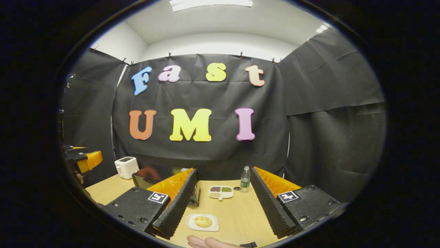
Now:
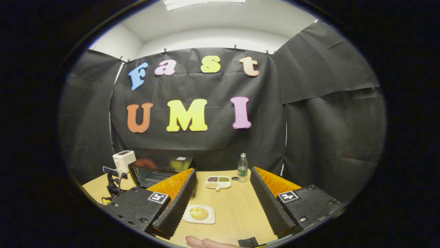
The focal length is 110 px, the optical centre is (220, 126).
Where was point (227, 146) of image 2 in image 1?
[230, 156]
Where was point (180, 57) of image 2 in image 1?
[185, 63]
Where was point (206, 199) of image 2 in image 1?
[209, 208]
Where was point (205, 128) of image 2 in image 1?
[209, 138]
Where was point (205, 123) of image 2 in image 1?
[209, 134]
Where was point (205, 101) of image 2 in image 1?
[209, 111]
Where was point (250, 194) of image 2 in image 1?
[251, 205]
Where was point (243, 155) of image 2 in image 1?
[247, 168]
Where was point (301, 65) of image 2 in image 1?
[307, 77]
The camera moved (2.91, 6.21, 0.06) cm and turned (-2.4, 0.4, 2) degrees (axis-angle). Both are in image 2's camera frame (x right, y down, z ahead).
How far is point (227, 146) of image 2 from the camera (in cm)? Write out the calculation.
Same point in image 1: (230, 156)
Lens distortion: too large to triangulate
Depth by eye: about 90.1 cm
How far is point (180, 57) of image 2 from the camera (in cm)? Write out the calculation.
Same point in image 1: (185, 63)
Lens distortion: too large to triangulate
Depth by eye: about 92.5 cm
